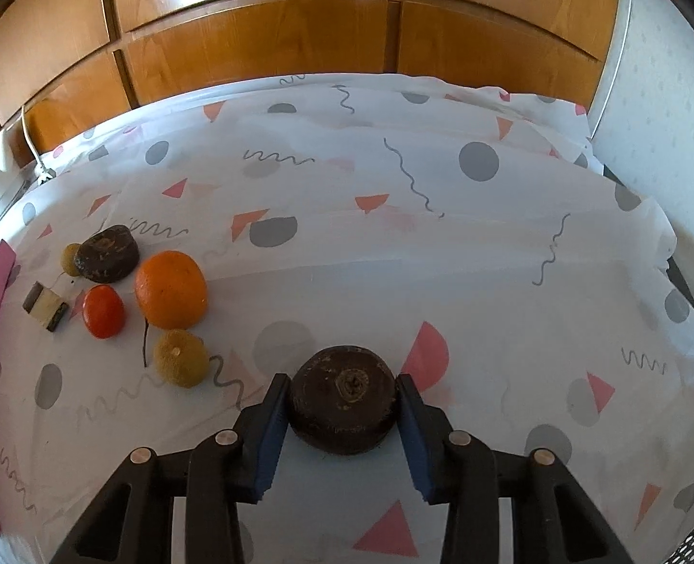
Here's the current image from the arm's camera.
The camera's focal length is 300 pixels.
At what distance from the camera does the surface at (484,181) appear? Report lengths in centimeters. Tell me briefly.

The depth of the surface at (484,181) is 19.4 cm.

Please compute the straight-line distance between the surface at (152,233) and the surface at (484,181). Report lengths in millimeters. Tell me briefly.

The real-world distance between the surface at (152,233) and the surface at (484,181) is approximately 247 mm.

